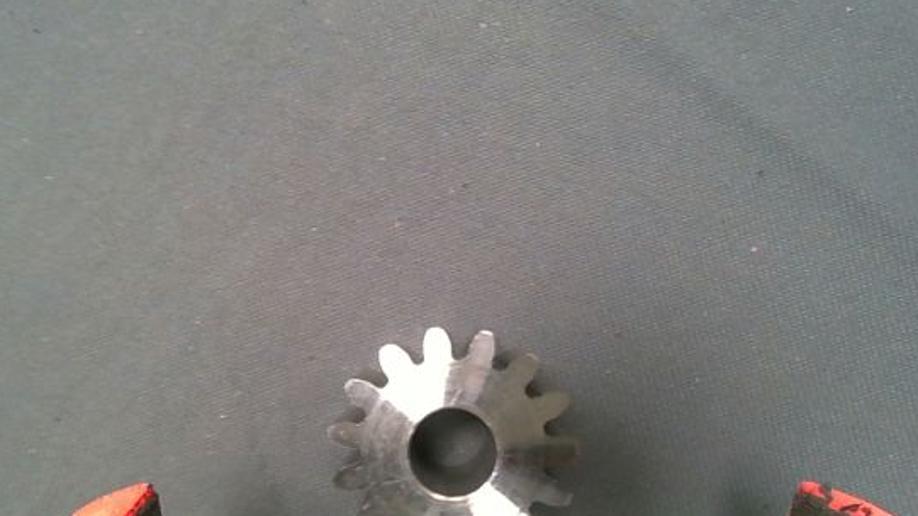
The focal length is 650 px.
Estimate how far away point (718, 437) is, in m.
0.133
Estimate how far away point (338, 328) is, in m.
0.134
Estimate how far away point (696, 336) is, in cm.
13.3
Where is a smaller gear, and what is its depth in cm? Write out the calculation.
Pixel: (452, 450)
Endpoints: (354, 460), (565, 438)
Apparent size = sqrt((565 - 354)^2 + (460 - 438)^2) = 212 px
True size ≈ 3.7 cm
Distance from the camera = focal length * true size / apparent size = 650 * 3.7 / 212 = 11.3 cm
